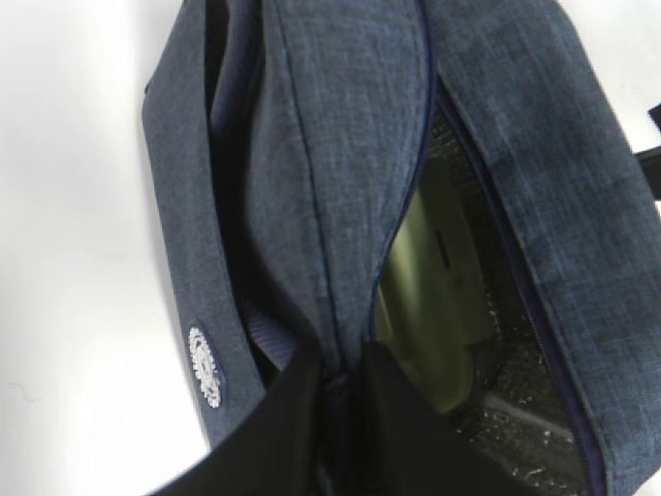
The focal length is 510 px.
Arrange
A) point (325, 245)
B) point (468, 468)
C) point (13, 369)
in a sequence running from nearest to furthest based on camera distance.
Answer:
point (468, 468), point (325, 245), point (13, 369)

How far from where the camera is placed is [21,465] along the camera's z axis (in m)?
0.264

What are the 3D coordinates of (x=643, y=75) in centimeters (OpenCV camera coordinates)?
(24.9, -12.3, 40.8)

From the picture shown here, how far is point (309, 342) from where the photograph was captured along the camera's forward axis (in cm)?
10.9

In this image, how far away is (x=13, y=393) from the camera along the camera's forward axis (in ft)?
0.881

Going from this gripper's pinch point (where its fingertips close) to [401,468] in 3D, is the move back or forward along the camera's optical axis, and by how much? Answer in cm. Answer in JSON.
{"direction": "back", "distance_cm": 4.9}

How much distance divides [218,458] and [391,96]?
0.083 m

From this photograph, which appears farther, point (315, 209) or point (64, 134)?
point (64, 134)

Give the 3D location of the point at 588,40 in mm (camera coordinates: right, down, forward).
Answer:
(201, -148, 400)

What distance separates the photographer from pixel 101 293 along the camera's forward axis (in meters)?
0.286

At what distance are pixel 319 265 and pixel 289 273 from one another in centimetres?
1.1

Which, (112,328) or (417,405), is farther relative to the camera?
(112,328)

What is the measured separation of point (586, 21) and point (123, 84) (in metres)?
0.347

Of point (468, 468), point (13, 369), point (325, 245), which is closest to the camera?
point (468, 468)

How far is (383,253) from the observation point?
0.110 m

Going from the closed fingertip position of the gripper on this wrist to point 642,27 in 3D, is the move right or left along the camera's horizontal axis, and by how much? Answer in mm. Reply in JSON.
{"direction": "right", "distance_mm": 250}

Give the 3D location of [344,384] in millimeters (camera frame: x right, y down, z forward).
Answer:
(3, 31, 102)

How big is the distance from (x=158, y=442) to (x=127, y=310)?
7.4cm

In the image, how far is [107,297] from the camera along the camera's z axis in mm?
287

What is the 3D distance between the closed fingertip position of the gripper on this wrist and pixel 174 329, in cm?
19.6

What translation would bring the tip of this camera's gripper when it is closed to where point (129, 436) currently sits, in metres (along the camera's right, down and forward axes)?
(-0.112, 0.076, 0.158)

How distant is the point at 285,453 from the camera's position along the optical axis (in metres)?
0.072

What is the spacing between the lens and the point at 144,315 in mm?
289

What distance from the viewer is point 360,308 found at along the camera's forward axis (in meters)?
0.105

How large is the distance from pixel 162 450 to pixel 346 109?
0.244 m

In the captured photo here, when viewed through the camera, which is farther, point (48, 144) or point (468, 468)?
point (48, 144)
